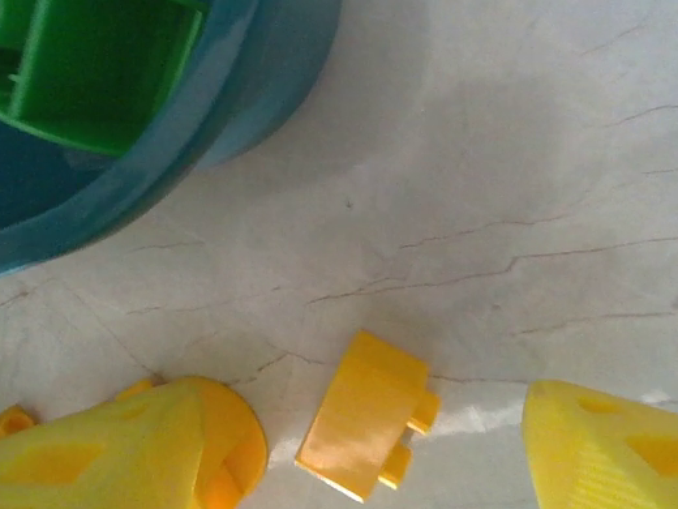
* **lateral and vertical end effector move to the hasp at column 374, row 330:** Not in frame.
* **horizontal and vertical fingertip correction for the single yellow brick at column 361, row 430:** Right: 0.00 m / down: 0.02 m.
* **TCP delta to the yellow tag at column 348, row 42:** Not in this picture.
